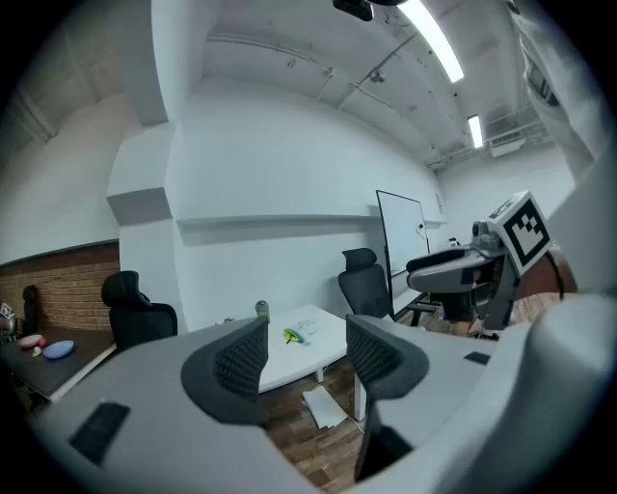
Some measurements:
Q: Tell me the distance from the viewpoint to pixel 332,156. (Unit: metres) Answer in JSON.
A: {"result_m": 1.355}
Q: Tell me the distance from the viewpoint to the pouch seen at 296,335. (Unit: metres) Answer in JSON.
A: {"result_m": 0.642}
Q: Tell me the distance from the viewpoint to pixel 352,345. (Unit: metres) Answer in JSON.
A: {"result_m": 0.082}
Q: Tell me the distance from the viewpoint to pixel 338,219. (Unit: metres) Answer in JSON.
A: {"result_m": 1.470}
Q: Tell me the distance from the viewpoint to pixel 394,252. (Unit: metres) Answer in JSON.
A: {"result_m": 1.384}
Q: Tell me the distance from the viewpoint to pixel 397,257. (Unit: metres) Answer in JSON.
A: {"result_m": 1.401}
